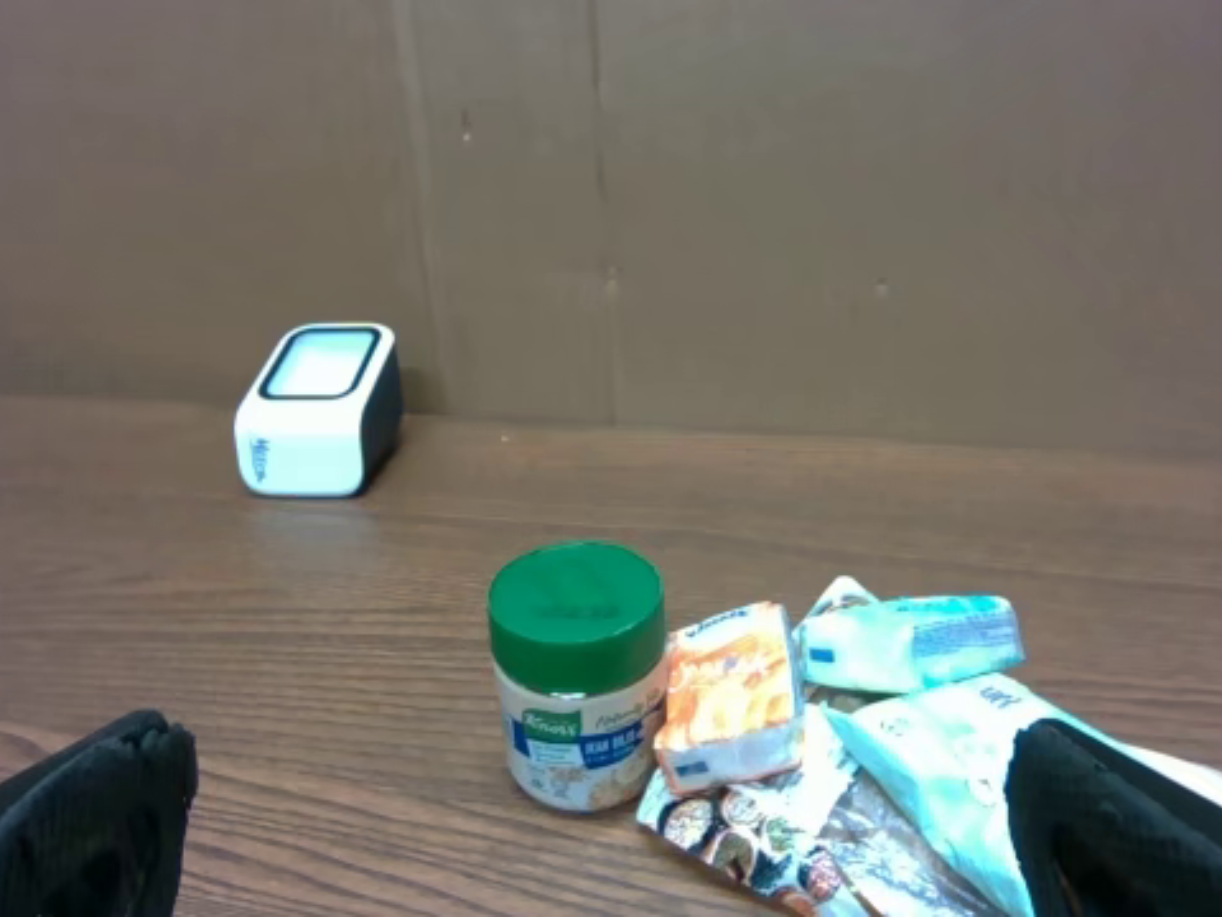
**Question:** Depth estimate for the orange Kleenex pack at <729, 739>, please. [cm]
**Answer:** about 28.2 centimetres

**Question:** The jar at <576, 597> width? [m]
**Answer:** about 0.060 metres

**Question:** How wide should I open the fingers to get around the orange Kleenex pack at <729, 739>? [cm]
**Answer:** about 4.7 centimetres

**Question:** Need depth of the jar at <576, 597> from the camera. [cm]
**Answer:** about 29.9 centimetres

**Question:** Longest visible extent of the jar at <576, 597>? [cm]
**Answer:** about 10.0 centimetres

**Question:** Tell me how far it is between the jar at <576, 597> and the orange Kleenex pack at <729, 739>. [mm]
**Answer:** about 72 millimetres

